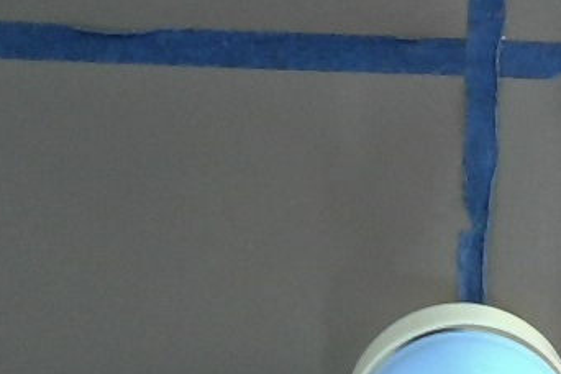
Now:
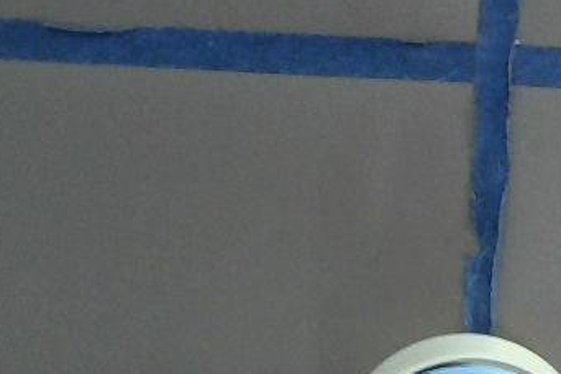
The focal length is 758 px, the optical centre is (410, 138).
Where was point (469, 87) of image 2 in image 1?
[461, 80]
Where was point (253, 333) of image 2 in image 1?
[268, 305]
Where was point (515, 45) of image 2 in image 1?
[502, 40]
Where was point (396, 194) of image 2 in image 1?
[395, 178]
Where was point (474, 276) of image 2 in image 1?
[468, 251]
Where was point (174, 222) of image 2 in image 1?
[195, 205]
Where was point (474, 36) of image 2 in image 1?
[465, 33]
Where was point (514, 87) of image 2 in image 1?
[501, 79]
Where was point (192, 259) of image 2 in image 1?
[212, 239]
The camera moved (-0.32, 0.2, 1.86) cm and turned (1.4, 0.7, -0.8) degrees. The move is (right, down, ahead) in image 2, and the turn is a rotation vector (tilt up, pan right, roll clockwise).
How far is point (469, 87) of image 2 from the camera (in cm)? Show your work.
Same point in image 1: (461, 80)
Lens distortion: small
Corrected for the turn = (461, 80) rotated by (-1.4, -0.7, 0.8) degrees = (452, 99)
Disparity in x = 452 - 469 = -17 px
Pixels from centre = 452 - 410 = 42 px
Depth = (focal length * move right - pixels from centre * move ahead) / disparity = (758 * (-0.32) - 42 * 1.86) / (-17) = (-242.56 - 78.12) / (-17) = -320.68 / (-17) = 18.9 cm
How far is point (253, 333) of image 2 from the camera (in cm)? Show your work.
Same point in image 1: (268, 305)
Lens distortion: small
Corrected for the turn = (268, 305) rotated by (-1.4, -0.7, 0.8) degrees = (255, 323)
Disparity in y = 323 - 333 = -10 px
Pixels from centre = 323 - 138 = 185 px
Depth = (focal length * move down - pixels from centre * move ahead) / disparity = (758 * 0.2 - 185 * 1.86) / (-10) = (151.6 - 344.1) / (-10) = -192.5 / (-10) = 19.2 cm
